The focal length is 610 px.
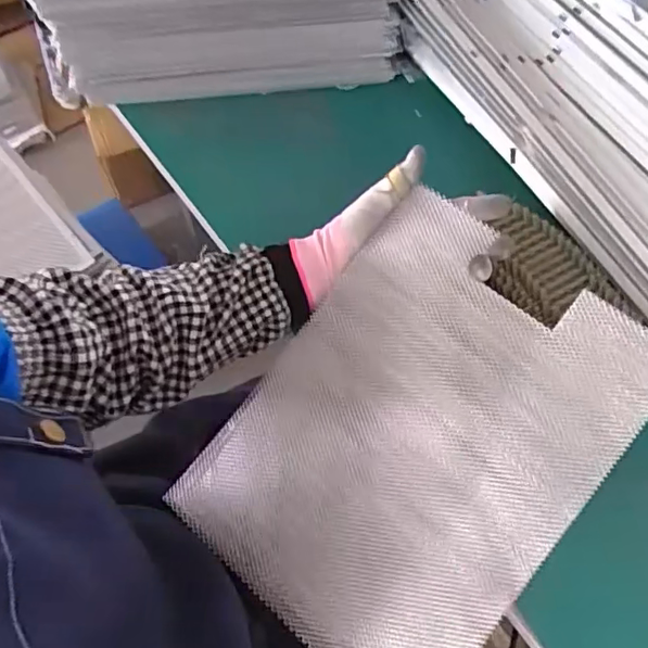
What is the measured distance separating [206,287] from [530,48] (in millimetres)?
407

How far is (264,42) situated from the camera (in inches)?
25.39

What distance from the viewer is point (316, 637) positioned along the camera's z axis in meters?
0.46

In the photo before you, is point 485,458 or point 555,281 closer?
point 485,458

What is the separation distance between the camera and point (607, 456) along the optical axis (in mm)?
431

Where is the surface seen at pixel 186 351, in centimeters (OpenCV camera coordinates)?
(-10.4, 1.9, 47.3)

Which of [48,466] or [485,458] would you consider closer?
[48,466]

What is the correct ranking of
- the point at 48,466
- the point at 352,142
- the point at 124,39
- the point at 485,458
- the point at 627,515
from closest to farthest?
the point at 48,466 < the point at 485,458 < the point at 627,515 < the point at 124,39 < the point at 352,142

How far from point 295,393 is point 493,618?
21.5 cm

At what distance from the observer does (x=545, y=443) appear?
44.3cm

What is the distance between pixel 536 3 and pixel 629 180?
0.722 ft

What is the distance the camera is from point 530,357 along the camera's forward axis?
0.46 meters

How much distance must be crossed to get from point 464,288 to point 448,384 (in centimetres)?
7.8

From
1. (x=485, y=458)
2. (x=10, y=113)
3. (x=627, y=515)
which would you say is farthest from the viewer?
(x=10, y=113)

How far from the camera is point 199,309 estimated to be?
1.532 feet

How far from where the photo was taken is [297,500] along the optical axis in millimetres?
494

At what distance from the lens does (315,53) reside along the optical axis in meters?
0.66

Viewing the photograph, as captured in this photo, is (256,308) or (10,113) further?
(10,113)

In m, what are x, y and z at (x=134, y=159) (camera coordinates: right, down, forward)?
(-0.489, -0.429, 1.574)

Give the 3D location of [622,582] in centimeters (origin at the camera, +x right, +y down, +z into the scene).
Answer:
(24.4, 20.9, 50.6)

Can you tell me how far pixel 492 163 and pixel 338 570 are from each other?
0.44 metres

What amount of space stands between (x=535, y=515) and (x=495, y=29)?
47.4cm

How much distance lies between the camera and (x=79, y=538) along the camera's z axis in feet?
0.98
